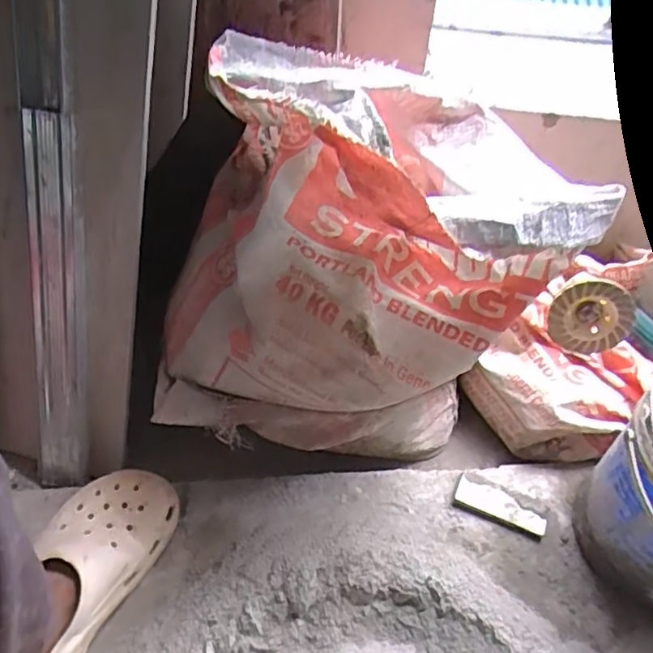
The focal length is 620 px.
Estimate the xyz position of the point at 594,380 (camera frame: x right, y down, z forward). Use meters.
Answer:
(0.318, 0.064, 0.739)

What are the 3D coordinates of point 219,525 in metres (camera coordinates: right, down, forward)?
(-0.116, 0.217, 0.679)

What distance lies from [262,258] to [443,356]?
6.97 inches

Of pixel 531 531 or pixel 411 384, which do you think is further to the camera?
pixel 531 531

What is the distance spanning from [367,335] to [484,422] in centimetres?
31.6

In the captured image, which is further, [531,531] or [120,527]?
[531,531]

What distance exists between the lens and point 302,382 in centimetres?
58.1

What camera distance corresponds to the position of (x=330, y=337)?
1.867 ft

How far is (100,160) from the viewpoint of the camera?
1.855 feet

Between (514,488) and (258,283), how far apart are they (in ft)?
1.299

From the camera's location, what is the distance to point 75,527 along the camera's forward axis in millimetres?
620

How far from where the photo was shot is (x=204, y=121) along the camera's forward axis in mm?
631

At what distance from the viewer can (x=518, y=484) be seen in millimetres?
726

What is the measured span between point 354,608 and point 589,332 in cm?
41.8

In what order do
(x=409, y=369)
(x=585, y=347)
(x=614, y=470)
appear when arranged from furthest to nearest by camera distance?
1. (x=585, y=347)
2. (x=614, y=470)
3. (x=409, y=369)

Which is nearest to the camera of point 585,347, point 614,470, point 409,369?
point 409,369

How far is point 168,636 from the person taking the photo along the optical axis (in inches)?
22.92

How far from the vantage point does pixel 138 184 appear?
594mm

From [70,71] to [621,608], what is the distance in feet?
2.421

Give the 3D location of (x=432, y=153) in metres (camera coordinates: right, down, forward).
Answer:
(0.096, -0.157, 0.564)

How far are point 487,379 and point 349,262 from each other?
12.38 inches

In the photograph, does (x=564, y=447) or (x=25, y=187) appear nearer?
(x=25, y=187)

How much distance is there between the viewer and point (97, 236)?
0.607 metres
